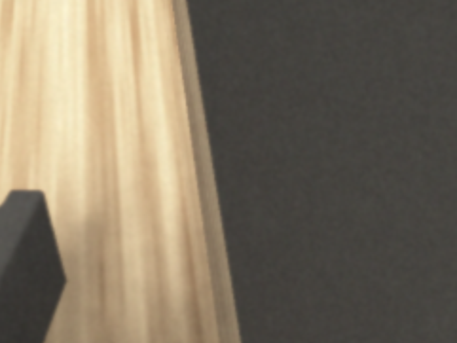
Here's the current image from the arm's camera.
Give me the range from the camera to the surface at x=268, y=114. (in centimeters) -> 103.4 centimeters
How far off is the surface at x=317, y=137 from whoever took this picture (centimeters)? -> 99.1 centimeters
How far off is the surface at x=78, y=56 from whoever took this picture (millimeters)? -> 151 millimeters
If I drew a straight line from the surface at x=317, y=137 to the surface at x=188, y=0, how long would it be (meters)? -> 0.429 meters
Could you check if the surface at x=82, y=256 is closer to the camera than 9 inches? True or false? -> true
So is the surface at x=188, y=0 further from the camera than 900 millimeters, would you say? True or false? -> true
